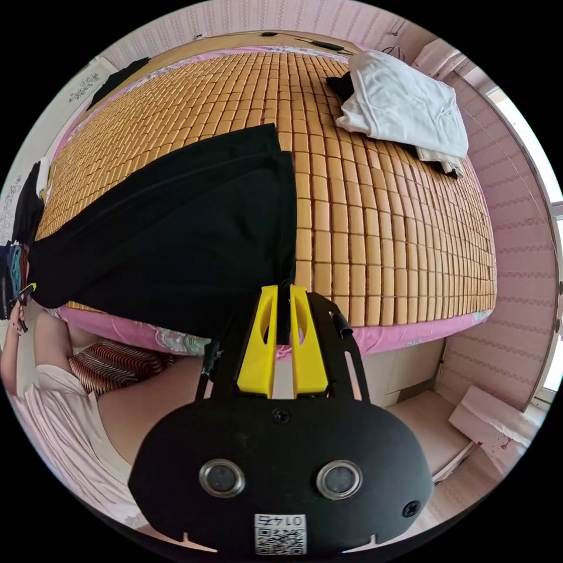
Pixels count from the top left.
- Need to know the nearer one: the point at (x=324, y=154) or the point at (x=163, y=301).
= point at (x=163, y=301)
- camera to the point at (x=230, y=280) distance pls
I need it in cm. Leave out the unit.
= 17.2
- Tell which is farther away: the point at (x=138, y=243) or the point at (x=405, y=184).
= point at (x=405, y=184)
- distance camera the point at (x=195, y=180)
I need it in cm. Leave out the unit.
= 16.1
- What depth does the camera see the point at (x=342, y=163) at, in cm? Leave out the unit.
= 19.7
